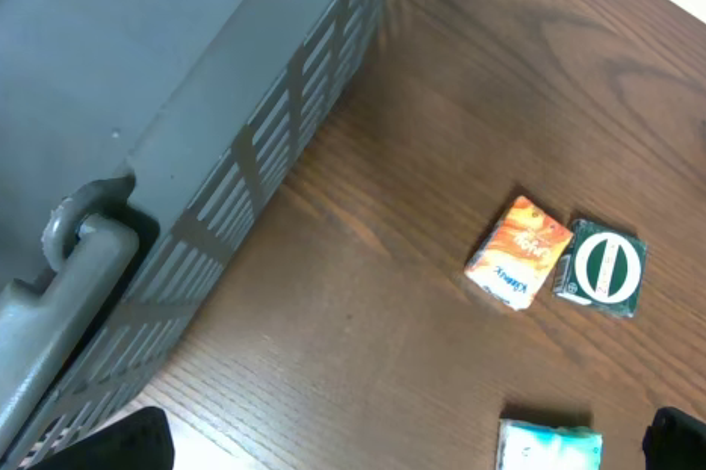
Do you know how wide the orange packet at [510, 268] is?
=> 5.3 cm.
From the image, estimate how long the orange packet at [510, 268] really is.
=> 7.4 cm.
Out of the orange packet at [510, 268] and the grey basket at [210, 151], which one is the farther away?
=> The orange packet.
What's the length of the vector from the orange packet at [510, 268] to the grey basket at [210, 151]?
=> 24.8 cm.
